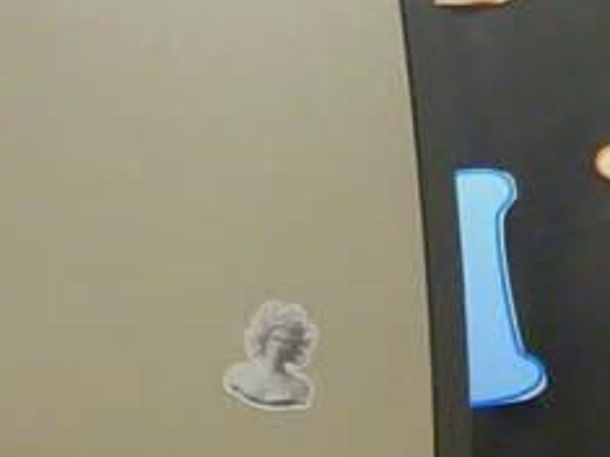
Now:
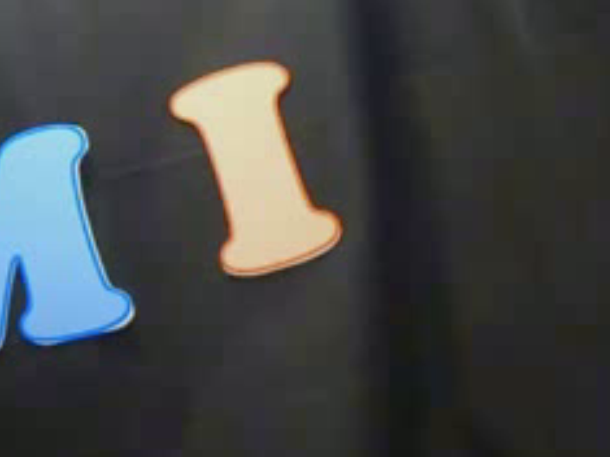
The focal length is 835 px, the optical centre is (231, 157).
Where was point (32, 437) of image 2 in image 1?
out of view
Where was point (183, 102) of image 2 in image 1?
out of view
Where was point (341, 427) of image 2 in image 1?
out of view
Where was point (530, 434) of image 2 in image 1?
out of view
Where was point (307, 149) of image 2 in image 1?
out of view
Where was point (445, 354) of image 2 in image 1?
out of view
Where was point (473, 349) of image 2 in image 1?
out of view
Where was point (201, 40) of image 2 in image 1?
out of view
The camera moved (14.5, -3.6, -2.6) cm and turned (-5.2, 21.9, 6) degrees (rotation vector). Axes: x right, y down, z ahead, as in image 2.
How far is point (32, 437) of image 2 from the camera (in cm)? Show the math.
In image 1: out of view, so can't triangulate
Depth ≈ 97.4 cm
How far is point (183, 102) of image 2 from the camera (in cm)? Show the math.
In image 1: out of view, so can't triangulate
Depth ≈ 109.3 cm
